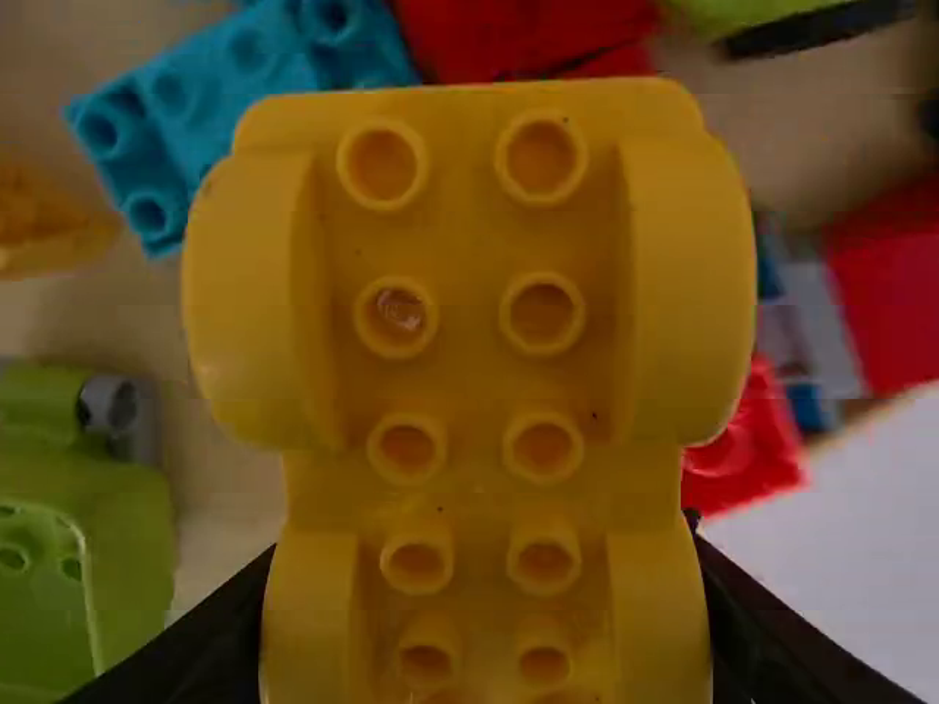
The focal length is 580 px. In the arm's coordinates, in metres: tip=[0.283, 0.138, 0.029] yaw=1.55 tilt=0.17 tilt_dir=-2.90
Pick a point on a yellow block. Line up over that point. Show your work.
Yellow block: at (470, 368)
Spot straight below the gripper: (485, 565)
Gap right in the picture: about -0.001 m
Gap up in the picture: about 0.039 m
Picture right, in the arm's axes = (cos(yaw), sin(yaw)) = (cos(1.55), sin(1.55)) = (0.021, 1.000)
Picture up, in the arm's axes = (-sin(yaw), cos(yaw)) = (-1.000, 0.021)
Move = gap right * picture right + gap up * picture up = -0.001 * (0.021, 1.000) + 0.039 * (-1.000, 0.021) = (-0.039, 0.000) m
Target = tip + move = (0.283, 0.138) + (-0.039, 0.000) = (0.244, 0.138) m
Distance to move = sqrt((-0.039)^2 + 0.000^2) = 0.039 m
Already lined up (within 0.02 m)? 0.039 >= 0.02, so no
